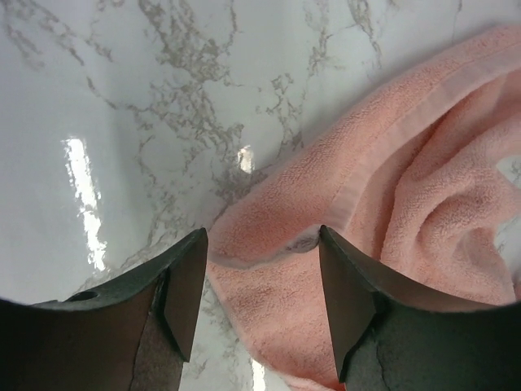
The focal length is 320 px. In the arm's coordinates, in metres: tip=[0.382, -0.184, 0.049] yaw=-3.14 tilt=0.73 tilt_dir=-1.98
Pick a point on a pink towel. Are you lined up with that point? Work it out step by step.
Pink towel: pixel (402, 177)
Where the gripper would land if lowered straight down: (245, 221)
Gap right in the picture ~ 0.105 m
Gap up in the picture ~ 0.019 m
Picture right, in the arm's axes = (cos(yaw), sin(yaw)) = (cos(-3.14), sin(-3.14)) = (-1.000, -0.002)
Picture up, in the arm's axes = (-sin(yaw), cos(yaw)) = (0.002, -1.000)
Move = gap right * picture right + gap up * picture up = 0.105 * (-1.000, -0.002) + 0.019 * (0.002, -1.000) = (-0.105, -0.019) m
Goal = tip + move = (0.382, -0.184) + (-0.105, -0.019) = (0.277, -0.203) m
Length of the move = sqrt((-0.105)**2 + (-0.019)**2) = 0.107 m
Lined up (within 0.02 m)? 0.107 >= 0.02, so no
